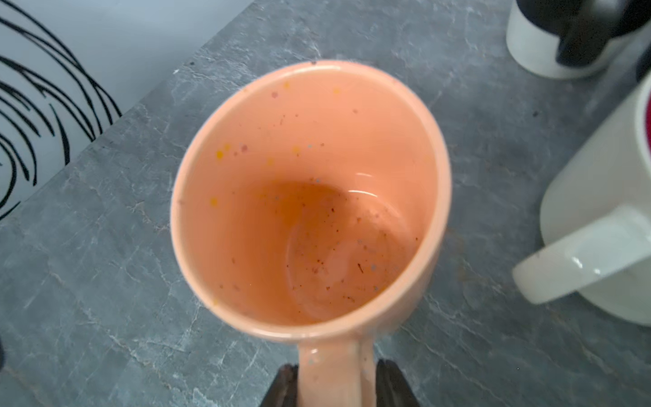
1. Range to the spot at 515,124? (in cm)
Roughly 18.6 cm.
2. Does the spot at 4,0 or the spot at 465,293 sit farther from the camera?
Probably the spot at 4,0.
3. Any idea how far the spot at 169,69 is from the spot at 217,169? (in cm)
It's about 28.7 cm.
